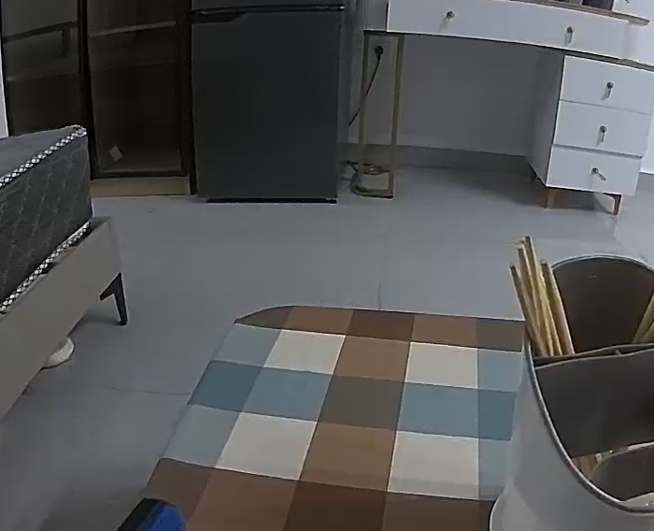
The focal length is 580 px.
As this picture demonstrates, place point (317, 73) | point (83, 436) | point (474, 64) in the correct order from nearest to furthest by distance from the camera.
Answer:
point (83, 436) → point (317, 73) → point (474, 64)

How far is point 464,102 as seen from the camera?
87.35 inches

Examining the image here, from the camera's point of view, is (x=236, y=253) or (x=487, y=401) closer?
(x=487, y=401)

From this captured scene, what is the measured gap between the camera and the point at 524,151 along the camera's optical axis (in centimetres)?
226.2

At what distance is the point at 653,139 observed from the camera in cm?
214.6

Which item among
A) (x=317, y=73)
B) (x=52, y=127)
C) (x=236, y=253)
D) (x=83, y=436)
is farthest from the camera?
(x=52, y=127)

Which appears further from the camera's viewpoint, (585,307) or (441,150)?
(441,150)

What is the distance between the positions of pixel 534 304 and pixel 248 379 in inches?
11.69

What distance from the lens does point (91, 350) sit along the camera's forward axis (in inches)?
45.59

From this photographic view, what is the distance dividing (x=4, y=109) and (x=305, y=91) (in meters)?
1.225

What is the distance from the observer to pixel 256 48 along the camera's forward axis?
1.693 m

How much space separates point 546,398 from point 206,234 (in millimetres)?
1519

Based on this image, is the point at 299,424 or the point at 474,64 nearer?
the point at 299,424

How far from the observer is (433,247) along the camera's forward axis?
5.255ft

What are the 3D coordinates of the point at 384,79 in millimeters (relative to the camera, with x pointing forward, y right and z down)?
(2152, 201, -721)

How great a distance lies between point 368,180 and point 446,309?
91.1 centimetres

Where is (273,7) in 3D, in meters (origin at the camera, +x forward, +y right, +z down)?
(1.631, -0.187, -0.786)

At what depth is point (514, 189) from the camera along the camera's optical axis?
208.9 cm

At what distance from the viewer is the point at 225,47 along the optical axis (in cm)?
169.7

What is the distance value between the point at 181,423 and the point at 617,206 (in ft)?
6.244

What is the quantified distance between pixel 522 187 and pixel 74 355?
5.531 ft

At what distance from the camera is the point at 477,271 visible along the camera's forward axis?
146.6 centimetres

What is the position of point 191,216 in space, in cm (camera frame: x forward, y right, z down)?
(182.4, -43.6, -16.3)
